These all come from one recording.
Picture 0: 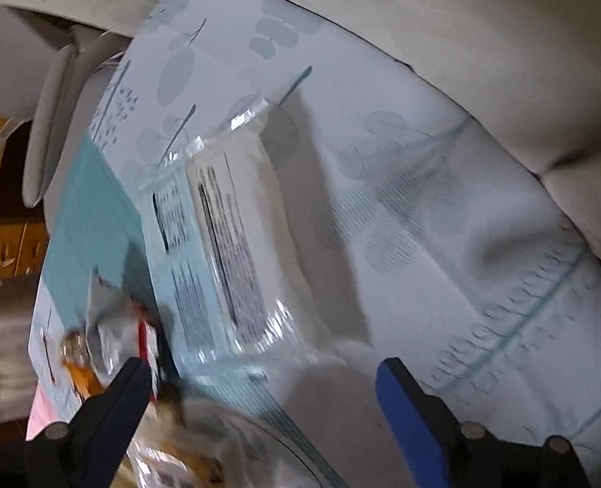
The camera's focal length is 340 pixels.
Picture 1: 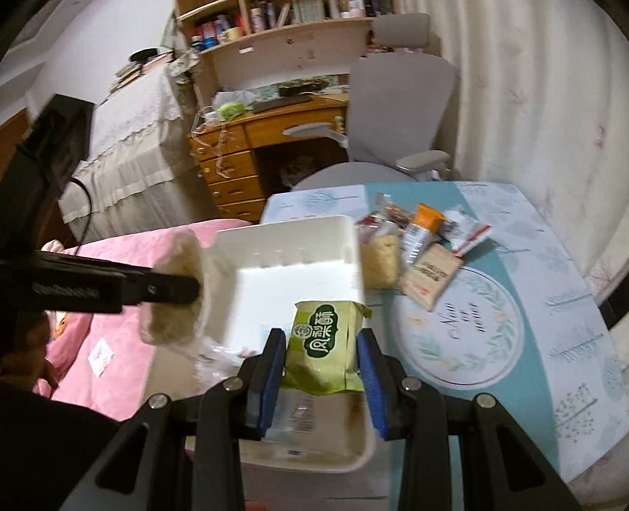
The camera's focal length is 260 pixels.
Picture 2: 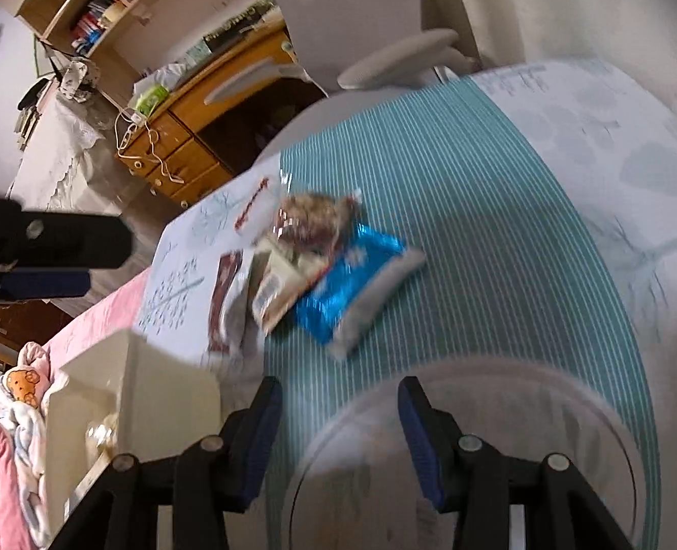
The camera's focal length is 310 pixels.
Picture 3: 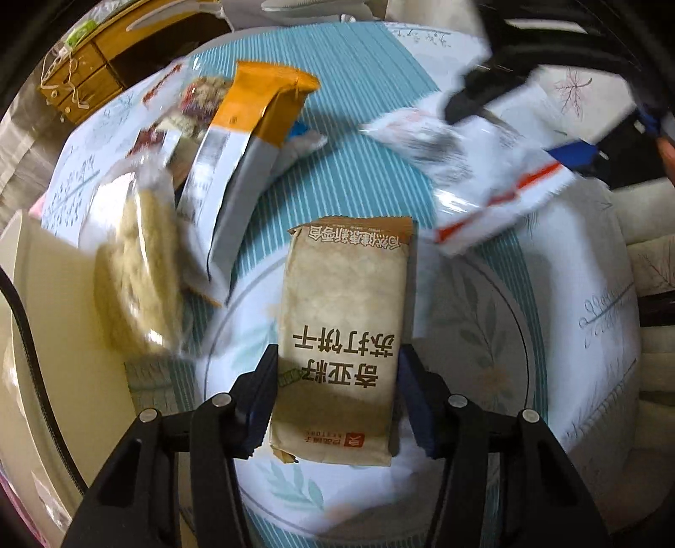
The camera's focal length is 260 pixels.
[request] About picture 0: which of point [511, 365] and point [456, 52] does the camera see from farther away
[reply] point [511, 365]
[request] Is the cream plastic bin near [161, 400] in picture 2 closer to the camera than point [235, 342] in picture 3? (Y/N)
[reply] N
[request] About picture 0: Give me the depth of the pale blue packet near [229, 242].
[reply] 18.2 centimeters
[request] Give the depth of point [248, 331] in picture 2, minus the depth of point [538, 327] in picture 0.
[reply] 8.7 centimeters
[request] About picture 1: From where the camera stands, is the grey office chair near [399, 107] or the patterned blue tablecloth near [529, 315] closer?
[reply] the patterned blue tablecloth
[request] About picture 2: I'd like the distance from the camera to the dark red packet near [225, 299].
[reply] 22.0 centimeters
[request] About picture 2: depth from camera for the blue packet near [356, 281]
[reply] 18.2 centimeters
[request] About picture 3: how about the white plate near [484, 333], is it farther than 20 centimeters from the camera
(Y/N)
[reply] N
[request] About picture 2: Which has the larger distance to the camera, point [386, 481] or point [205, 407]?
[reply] point [205, 407]
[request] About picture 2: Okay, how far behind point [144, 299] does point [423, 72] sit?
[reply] 17.6 centimeters
